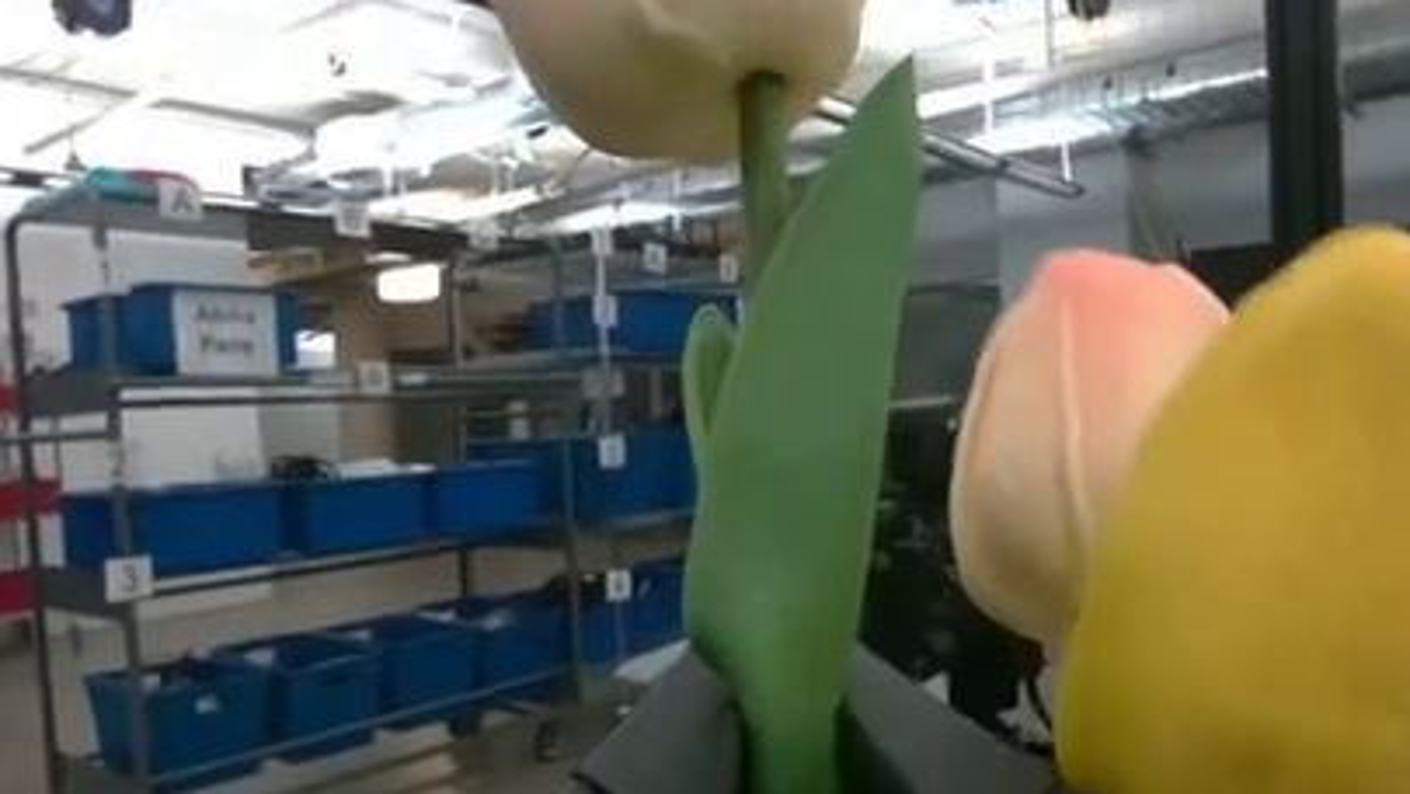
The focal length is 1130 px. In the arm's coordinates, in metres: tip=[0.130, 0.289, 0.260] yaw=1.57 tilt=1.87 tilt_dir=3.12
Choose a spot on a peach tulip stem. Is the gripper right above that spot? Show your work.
Peach tulip stem: pixel (764, 548)
Spot straight below the gripper: (775, 673)
Gap right in the picture ≈ -0.002 m
Gap up in the picture ≈ -0.017 m, ignoring height (the point only appears above the landing spot because of the viewpoint)
Picture right, in the arm's axes = (cos(yaw), sin(yaw)) = (cos(1.57), sin(1.57)) = (0.001, 1.000)
Picture up, in the arm's axes = (-sin(yaw), cos(yaw)) = (-1.000, 0.001)
Move = gap right * picture right + gap up * picture up = -0.002 * (0.001, 1.000) + (-0.017) * (-1.000, 0.001) = (0.017, -0.002) m
Target = tip + move = (0.130, 0.289) + (0.017, -0.002) = (0.147, 0.287) m
Length of the move = sqrt(0.017^2 + (-0.002)^2) = 0.017 m
Lined up (within 0.02 m)? 0.017 < 0.02, so yes
